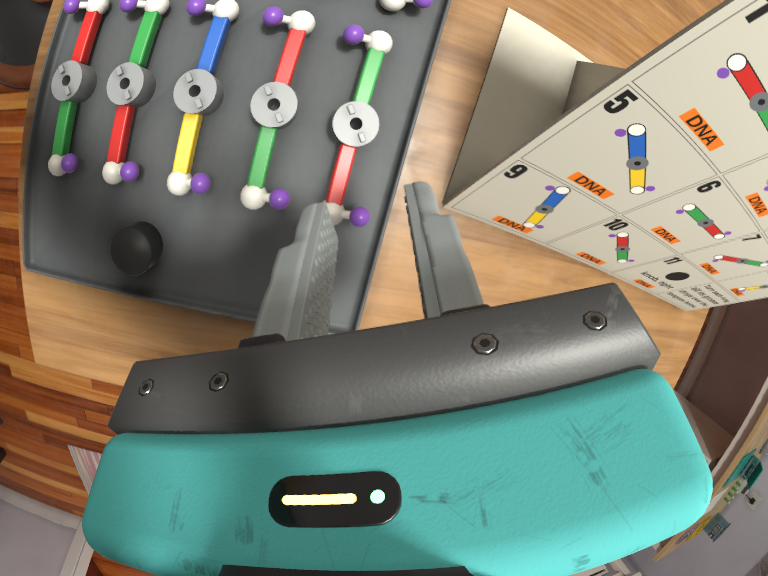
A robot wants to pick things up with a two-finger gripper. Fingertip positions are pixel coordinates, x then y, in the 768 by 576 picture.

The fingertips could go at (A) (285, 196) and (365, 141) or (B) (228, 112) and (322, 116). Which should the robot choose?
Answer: B

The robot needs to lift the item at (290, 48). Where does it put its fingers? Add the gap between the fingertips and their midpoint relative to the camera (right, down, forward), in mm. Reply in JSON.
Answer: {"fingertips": [[239, 106], [312, 111]], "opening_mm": 53, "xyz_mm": [-77, -128, 235]}

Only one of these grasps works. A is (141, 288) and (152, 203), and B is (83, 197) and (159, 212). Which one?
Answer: A

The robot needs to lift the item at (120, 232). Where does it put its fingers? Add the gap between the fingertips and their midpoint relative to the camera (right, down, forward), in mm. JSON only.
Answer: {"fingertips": [[123, 212], [157, 278]], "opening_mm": 60, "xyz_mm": [-191, -33, 245]}

